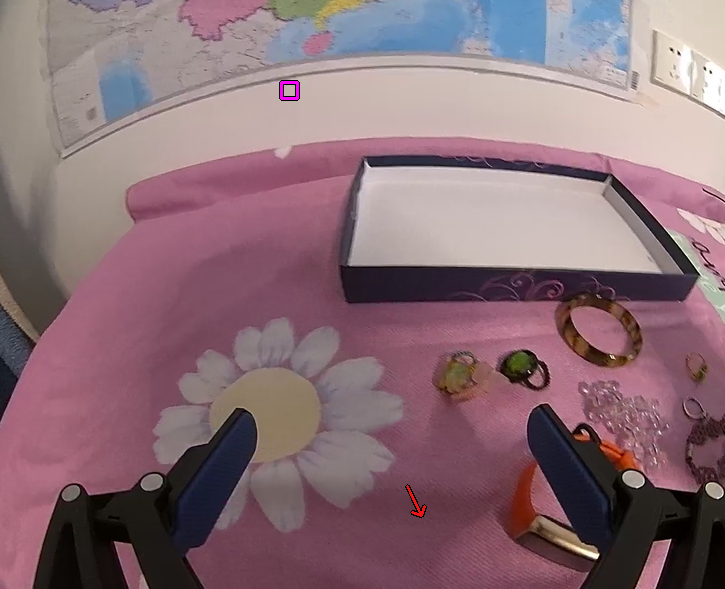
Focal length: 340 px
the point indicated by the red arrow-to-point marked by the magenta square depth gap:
24 centimeters.
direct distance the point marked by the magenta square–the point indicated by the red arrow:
44 centimeters.
